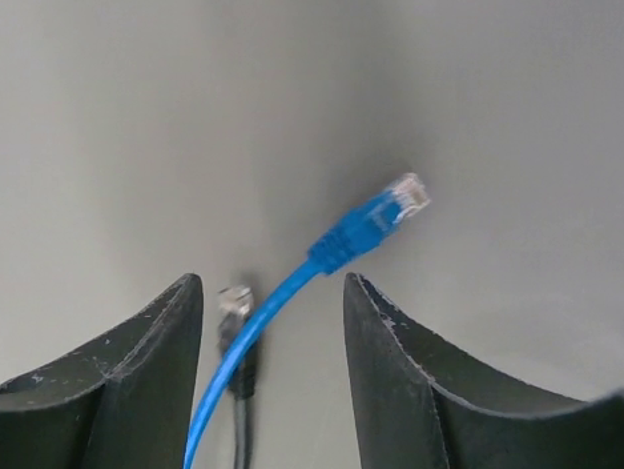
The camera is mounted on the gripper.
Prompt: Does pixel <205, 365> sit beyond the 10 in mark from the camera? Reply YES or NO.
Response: NO

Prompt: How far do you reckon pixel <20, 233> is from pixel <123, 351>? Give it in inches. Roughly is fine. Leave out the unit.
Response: 7

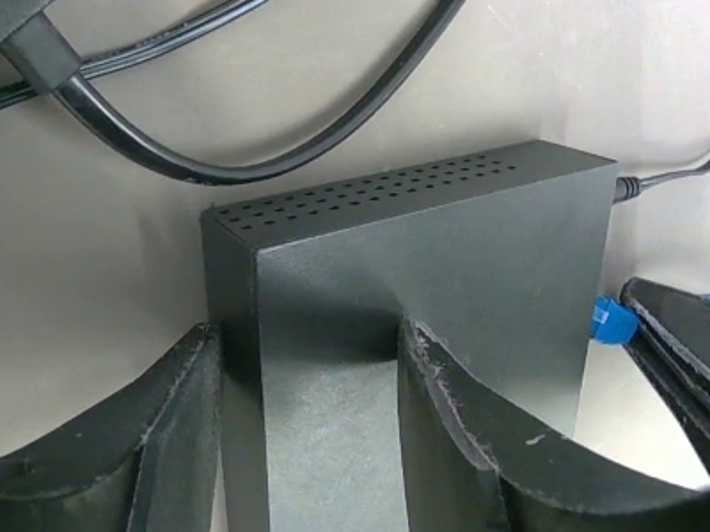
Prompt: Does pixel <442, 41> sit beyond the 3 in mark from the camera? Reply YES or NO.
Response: YES

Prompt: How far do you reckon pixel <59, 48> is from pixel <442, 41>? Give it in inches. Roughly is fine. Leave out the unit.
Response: 4

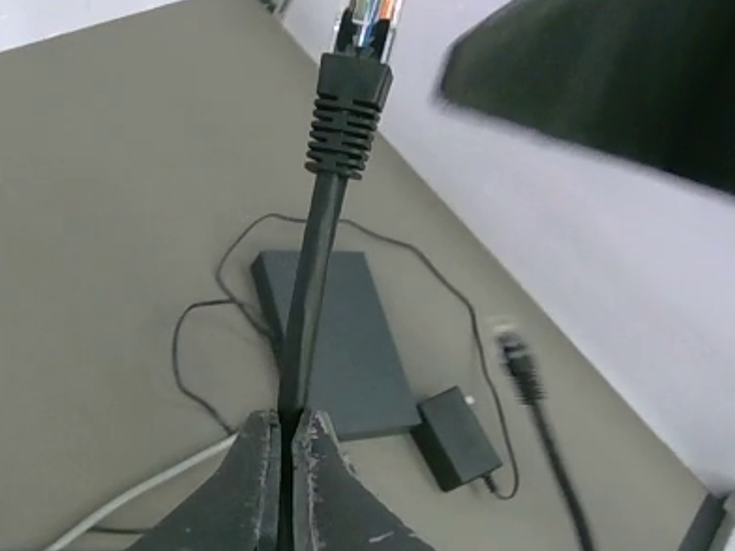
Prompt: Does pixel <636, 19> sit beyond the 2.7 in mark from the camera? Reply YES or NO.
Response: YES

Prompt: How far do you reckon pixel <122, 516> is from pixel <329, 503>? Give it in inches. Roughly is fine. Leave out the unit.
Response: 16

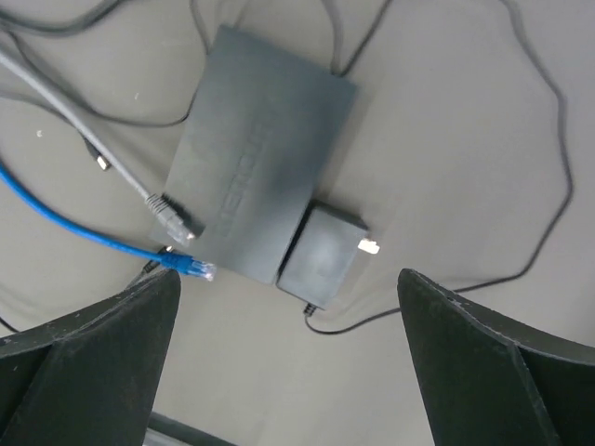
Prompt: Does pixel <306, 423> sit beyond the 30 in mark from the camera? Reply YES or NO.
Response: NO

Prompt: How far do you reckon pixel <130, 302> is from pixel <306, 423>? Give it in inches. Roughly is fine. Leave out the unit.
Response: 12

